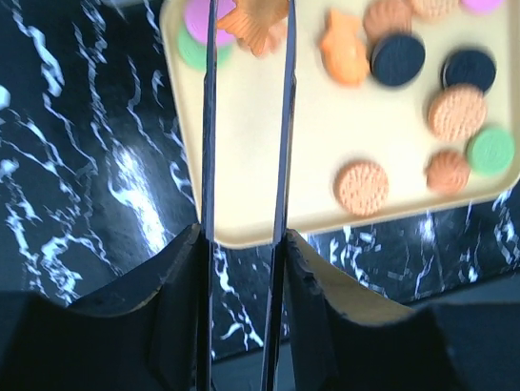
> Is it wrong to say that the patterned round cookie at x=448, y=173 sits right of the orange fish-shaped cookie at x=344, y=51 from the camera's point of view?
No
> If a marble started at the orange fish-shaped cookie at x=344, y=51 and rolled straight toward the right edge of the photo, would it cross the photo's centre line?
No
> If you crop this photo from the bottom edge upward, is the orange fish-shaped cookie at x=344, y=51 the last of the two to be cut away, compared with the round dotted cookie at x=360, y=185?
Yes
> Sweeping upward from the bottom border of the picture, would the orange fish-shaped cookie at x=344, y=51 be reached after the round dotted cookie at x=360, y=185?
Yes
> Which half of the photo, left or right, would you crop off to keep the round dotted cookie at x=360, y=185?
Left
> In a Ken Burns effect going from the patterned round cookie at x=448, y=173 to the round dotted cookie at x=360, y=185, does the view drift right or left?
Left
